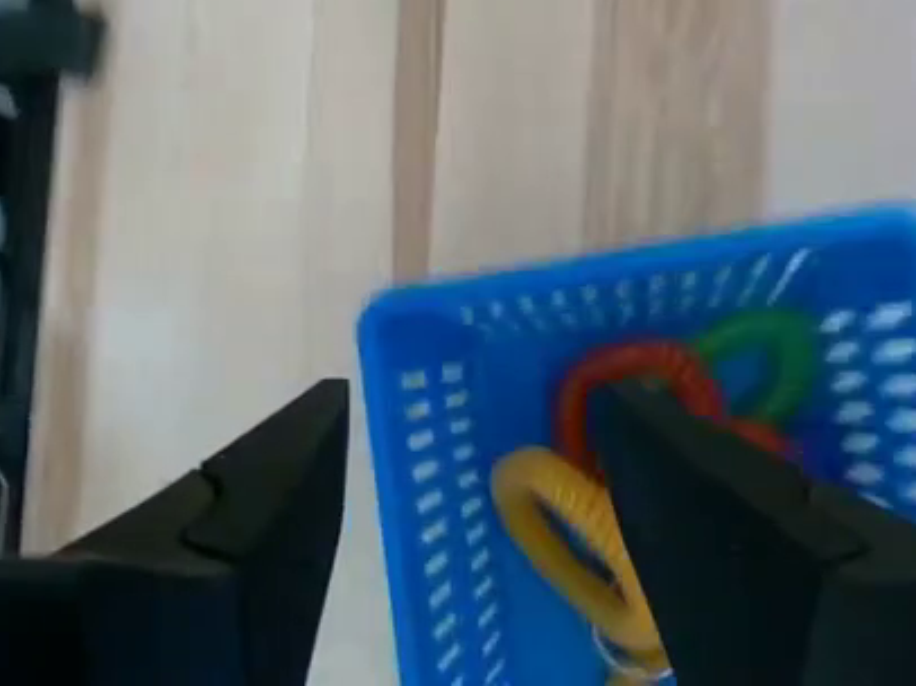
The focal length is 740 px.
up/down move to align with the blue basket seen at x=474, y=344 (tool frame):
1.2 inches down
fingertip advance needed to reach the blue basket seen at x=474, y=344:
3.4 inches
